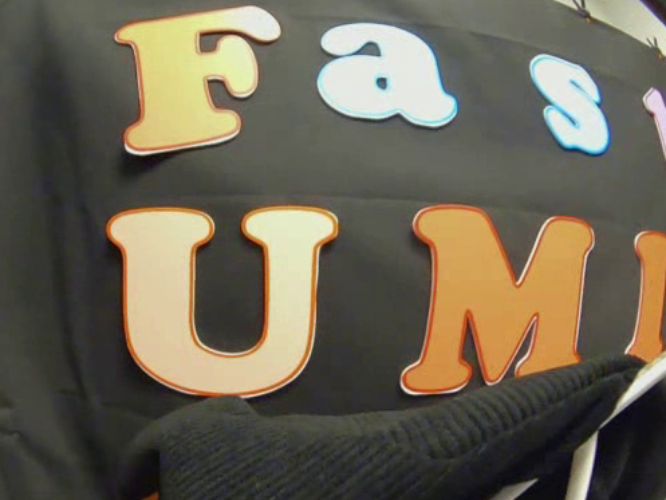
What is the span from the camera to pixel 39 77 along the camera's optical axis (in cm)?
59.1

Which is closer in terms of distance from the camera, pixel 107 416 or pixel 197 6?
pixel 107 416

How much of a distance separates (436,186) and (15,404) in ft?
2.623

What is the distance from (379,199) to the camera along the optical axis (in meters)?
0.653

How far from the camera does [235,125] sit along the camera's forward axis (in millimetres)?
632

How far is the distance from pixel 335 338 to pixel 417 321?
131 millimetres

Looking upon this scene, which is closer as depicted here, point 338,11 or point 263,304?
point 263,304

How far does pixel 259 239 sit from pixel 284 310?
122mm

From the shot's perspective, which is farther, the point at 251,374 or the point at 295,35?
the point at 295,35

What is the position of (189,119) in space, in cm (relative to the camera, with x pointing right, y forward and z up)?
(-20.9, 61.9, 23.7)

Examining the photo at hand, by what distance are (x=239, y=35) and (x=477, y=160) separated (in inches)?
18.63

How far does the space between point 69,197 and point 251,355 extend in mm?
418

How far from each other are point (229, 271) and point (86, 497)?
56.8cm

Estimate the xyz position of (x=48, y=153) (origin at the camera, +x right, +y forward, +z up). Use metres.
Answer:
(-0.465, 0.598, 0.206)

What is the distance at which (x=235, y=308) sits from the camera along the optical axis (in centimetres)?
60.5

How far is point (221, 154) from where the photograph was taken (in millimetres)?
622

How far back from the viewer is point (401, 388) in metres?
0.634

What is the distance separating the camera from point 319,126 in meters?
0.663

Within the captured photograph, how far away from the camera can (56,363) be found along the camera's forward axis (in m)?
0.582

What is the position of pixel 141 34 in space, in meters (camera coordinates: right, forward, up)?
(-0.300, 0.633, 0.459)

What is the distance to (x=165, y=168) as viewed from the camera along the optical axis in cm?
60.5
